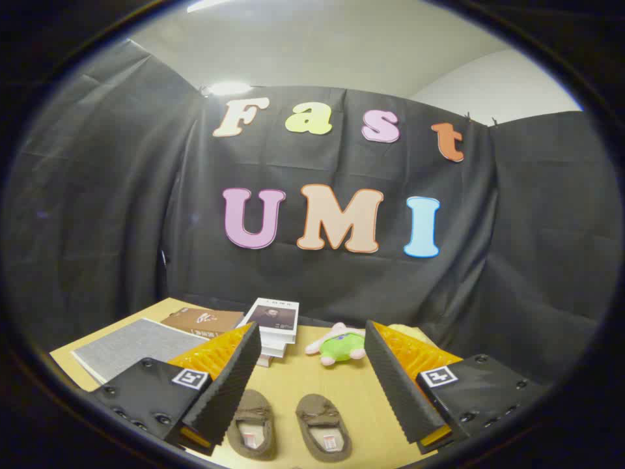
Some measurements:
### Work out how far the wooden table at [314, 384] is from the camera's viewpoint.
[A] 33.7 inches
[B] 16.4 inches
[B]

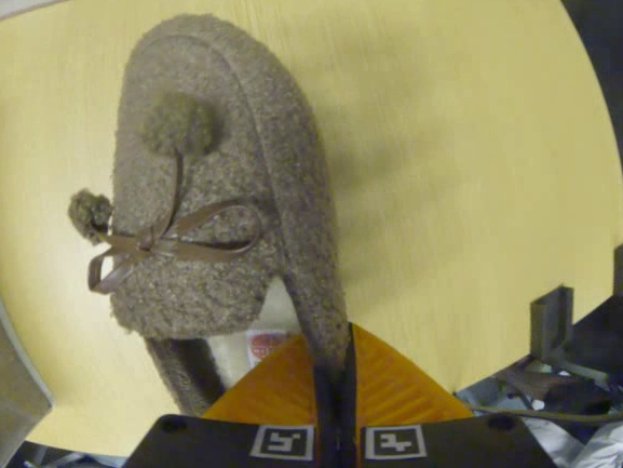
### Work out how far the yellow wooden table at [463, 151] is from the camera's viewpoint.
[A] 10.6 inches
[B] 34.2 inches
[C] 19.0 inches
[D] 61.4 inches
[A]

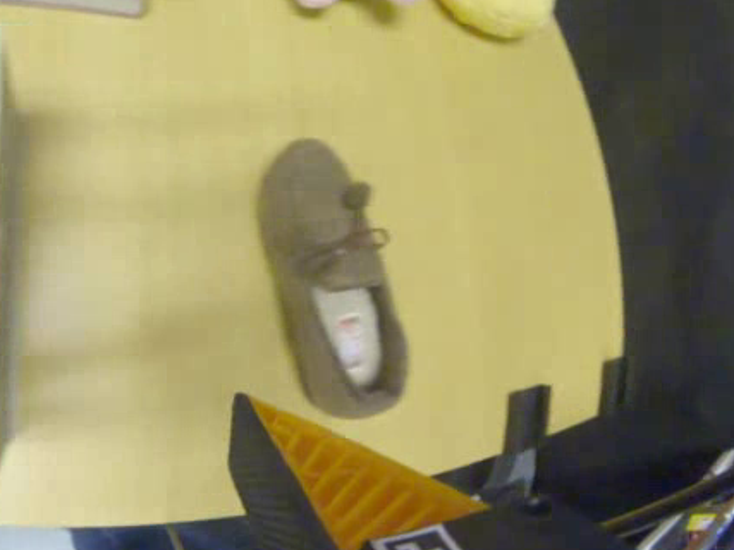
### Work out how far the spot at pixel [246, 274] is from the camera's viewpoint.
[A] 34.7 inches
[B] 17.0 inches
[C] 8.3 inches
[B]

